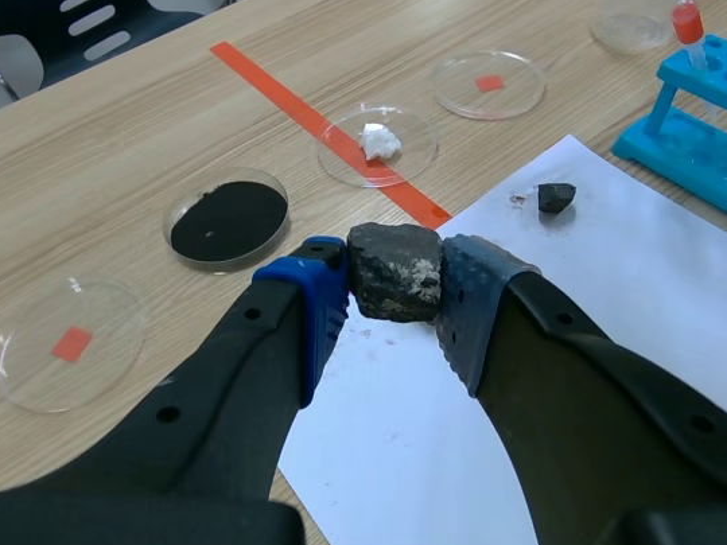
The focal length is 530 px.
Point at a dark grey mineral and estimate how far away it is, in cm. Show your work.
Pixel: (556, 195)
Edge pixels: (539, 198), (572, 198)
Span in the image = 572 - 539 = 33 px
Real span: about 2.0 cm
Depth = focal length * real span / span in the image = 530 * 2.0 / 33 = 32.1 cm
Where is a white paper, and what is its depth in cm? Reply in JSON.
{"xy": [395, 460], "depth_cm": 26.3}
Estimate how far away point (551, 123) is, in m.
0.40
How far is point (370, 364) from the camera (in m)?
0.30
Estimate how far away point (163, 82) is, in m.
0.49
